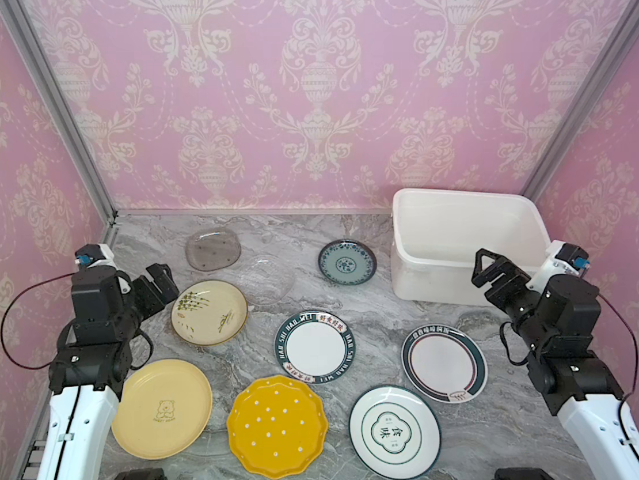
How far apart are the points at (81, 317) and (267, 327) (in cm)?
50.7
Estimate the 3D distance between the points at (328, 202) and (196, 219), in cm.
38.7
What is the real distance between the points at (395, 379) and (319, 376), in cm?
16.4
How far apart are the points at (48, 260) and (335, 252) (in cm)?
69.5
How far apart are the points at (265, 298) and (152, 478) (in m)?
0.481
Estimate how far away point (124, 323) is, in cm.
60.9
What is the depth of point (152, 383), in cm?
90.9
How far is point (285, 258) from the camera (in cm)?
113.0
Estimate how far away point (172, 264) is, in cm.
112.4
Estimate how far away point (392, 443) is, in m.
0.831
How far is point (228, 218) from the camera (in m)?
1.228
